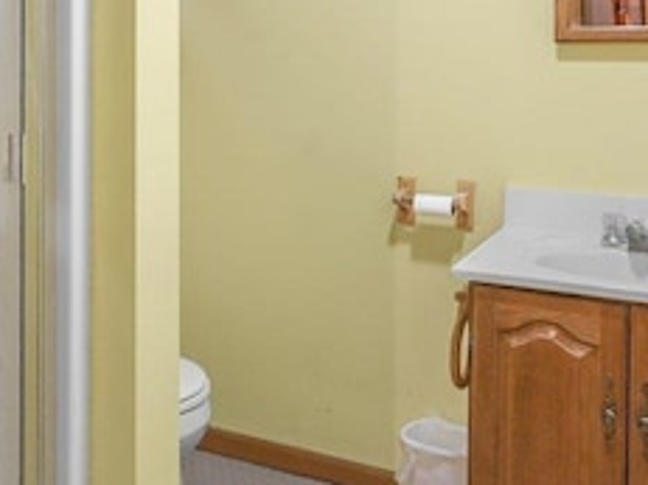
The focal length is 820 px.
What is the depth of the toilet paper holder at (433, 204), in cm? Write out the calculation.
Edge pixels: (391, 200), (475, 207)
Actual span ≈ 24.8 cm
Span in pixels = √((475 − 391)² + (207 − 200)²) = 84 px
Depth = focal length × actual span / span in pixels = 820 × 24.8 / 84 = 242.1 cm
